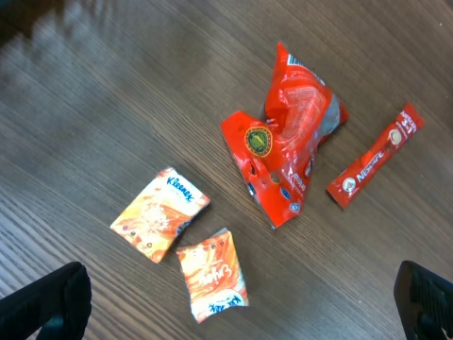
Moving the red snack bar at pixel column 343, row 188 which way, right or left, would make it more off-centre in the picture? right
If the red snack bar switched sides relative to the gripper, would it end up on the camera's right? no
